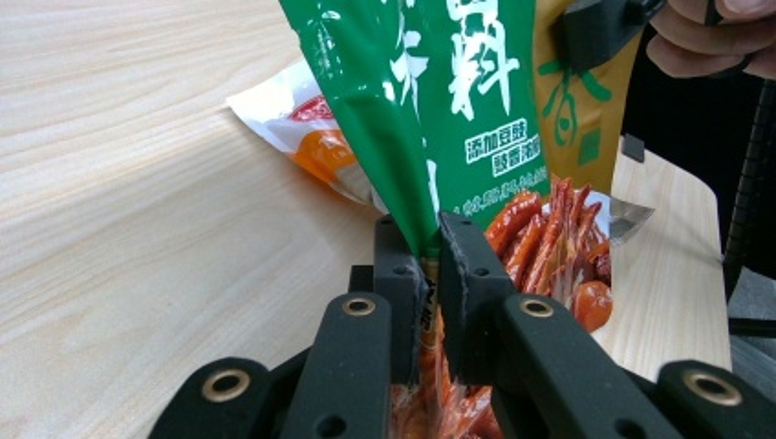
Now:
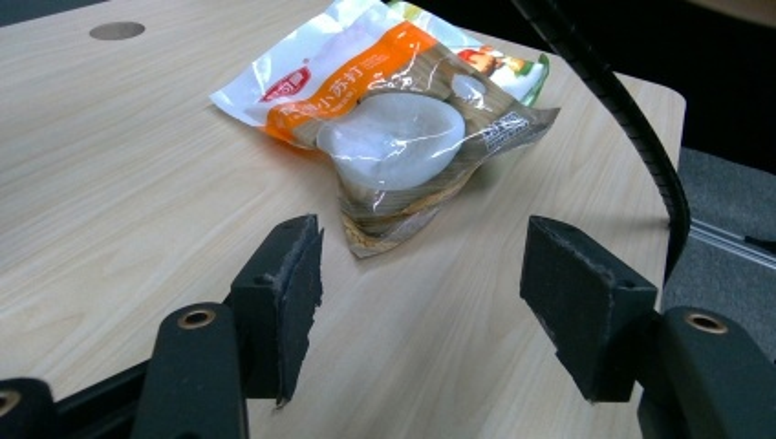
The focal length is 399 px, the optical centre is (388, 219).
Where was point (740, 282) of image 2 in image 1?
hidden
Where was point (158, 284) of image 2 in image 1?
[145, 374]
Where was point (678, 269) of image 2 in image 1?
hidden
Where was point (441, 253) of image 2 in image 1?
hidden
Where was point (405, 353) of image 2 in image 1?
out of view
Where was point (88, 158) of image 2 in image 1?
[55, 156]
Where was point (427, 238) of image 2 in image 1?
hidden
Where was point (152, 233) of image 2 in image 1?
[140, 287]
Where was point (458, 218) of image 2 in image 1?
hidden
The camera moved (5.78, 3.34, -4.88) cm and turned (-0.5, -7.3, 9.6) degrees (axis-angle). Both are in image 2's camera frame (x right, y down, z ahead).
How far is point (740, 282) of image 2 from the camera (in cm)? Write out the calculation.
In image 1: hidden, so can't triangulate
Depth by eye ≈ 107.5 cm
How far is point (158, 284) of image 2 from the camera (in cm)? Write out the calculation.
In image 1: (145, 374)
Lens distortion: small
Without the rotation = (145, 374) rotated by (0.5, 7.3, -9.6) degrees = (237, 393)
Disparity in y = 393 - 284 = 109 px
Pixels from centre = 393 - 219 = 174 px
Depth = (focal length * move down - pixels from centre * move ahead) / disparity = (399 * 3.34 - 174 * (-4.88)) / 109 = (1332.66 - (-849.12)) / 109 = 2181.78 / 109 = 20.0 cm
